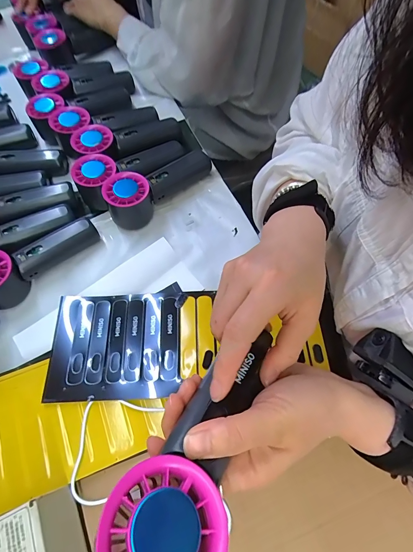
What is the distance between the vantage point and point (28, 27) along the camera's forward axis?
58.9 cm

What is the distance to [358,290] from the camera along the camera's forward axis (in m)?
0.274

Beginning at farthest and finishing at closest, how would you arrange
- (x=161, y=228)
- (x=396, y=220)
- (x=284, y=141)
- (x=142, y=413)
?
(x=161, y=228)
(x=284, y=141)
(x=142, y=413)
(x=396, y=220)

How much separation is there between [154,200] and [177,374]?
9.08 inches

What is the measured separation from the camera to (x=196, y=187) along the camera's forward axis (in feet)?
1.425

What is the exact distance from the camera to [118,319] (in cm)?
34.0

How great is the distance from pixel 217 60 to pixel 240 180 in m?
0.370

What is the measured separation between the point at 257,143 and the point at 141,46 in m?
0.301

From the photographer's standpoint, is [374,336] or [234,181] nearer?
[374,336]

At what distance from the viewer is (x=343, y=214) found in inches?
11.13

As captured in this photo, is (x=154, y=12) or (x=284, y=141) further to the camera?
(x=154, y=12)

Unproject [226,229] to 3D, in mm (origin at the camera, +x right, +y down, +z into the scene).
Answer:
(26, -62, 398)

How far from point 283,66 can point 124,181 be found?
1.415ft

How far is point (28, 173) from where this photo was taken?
423mm

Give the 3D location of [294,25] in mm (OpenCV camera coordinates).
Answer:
(154, -442, 533)

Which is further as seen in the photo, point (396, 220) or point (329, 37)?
point (329, 37)

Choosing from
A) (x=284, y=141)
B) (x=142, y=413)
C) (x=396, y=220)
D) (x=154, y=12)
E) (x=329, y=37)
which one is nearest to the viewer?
(x=396, y=220)

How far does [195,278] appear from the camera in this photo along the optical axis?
372 millimetres

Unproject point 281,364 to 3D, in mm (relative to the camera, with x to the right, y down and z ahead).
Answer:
(49, 58, 199)

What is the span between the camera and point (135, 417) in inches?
11.57

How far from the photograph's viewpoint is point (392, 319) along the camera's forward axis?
0.238m

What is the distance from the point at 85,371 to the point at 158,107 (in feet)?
1.430

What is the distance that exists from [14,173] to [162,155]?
0.696 ft
